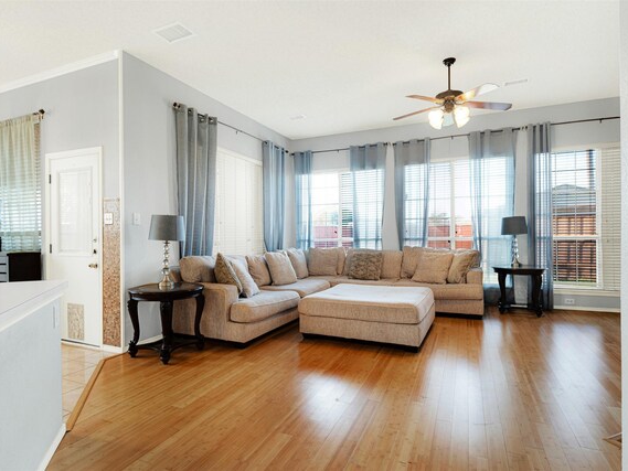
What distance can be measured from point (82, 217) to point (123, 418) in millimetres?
2478

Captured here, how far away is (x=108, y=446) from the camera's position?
6.40 ft

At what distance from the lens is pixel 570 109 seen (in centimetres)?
539

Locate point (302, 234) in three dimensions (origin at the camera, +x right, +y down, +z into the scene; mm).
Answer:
(-216, -22, 6931)

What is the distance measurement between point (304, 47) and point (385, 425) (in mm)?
3375

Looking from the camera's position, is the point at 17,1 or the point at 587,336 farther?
the point at 587,336

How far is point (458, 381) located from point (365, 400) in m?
0.85

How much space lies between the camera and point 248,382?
112 inches

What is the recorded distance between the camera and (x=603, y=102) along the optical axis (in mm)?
5222

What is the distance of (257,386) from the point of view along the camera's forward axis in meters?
2.76

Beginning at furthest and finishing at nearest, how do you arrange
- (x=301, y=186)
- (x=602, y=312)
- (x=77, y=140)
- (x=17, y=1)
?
(x=301, y=186) → (x=602, y=312) → (x=77, y=140) → (x=17, y=1)

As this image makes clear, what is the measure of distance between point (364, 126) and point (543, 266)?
3.60 meters

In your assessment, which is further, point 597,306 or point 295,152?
point 295,152

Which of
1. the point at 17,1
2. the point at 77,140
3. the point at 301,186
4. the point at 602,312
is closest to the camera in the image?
the point at 17,1

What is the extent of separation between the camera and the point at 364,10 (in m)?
3.00

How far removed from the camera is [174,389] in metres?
2.69

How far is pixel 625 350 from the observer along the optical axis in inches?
52.6

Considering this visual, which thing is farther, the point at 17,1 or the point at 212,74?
the point at 212,74

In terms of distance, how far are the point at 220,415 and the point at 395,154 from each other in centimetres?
516

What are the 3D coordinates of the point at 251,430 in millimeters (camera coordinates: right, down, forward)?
(-374, 1158, 2124)

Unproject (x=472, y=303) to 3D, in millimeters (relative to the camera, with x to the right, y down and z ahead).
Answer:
(2175, 937, 4972)

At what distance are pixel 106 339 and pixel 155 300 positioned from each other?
91 cm

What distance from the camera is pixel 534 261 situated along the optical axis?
5420 millimetres
